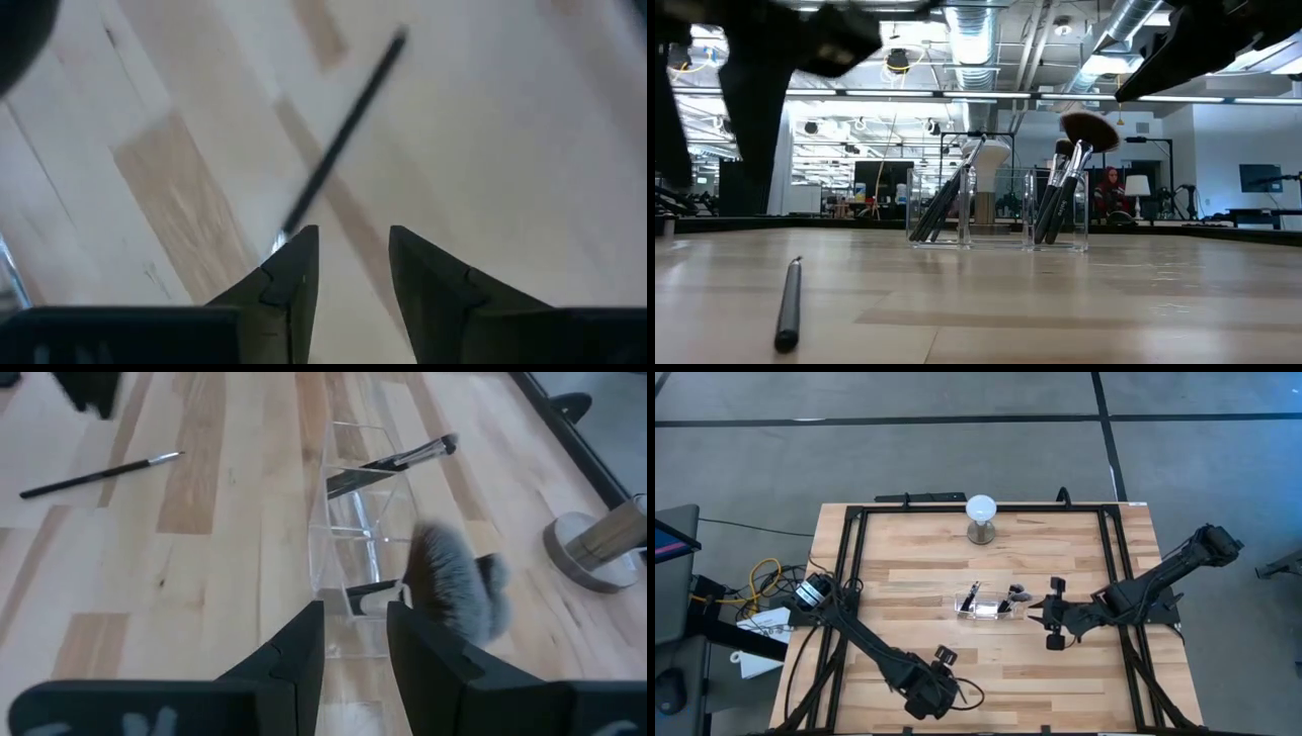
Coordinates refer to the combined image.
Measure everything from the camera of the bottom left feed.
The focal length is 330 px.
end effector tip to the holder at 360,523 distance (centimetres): 23
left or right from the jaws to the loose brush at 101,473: left
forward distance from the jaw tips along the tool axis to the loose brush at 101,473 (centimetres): 21
